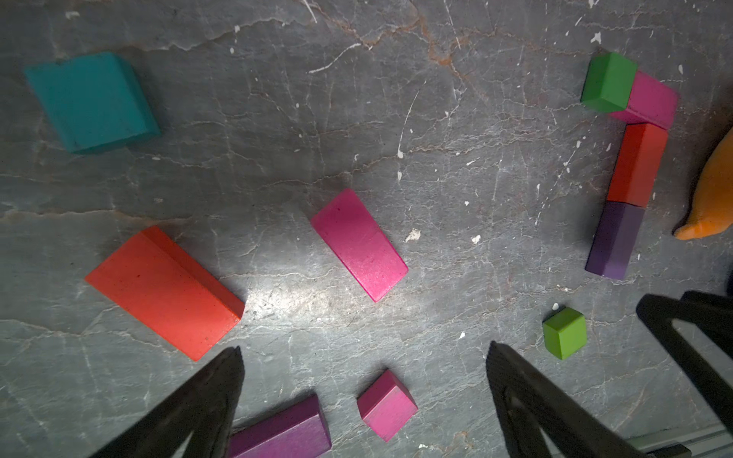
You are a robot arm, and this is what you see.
length of the pink slab block near (359, 243): 61 millimeters.
est. distance the pink slab block near (359, 243) to the big red slab block near (163, 291): 97 millimeters.
gripper opening for the pink slab block near (359, 243): 28 millimeters.
lens-to-teal square block near (92, 101) distance: 102 millimeters.
